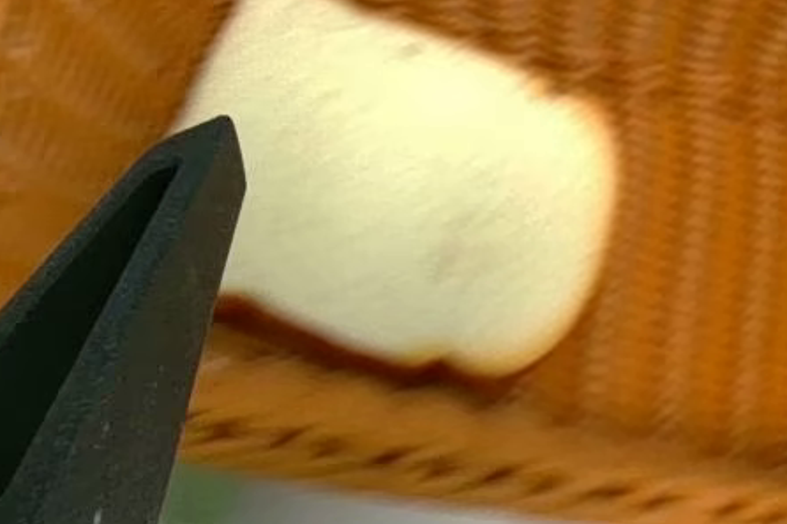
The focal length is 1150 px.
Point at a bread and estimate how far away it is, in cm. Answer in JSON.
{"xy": [431, 166], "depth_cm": 34.6}
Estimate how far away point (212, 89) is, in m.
0.345
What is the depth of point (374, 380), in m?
0.332
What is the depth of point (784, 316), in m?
0.371
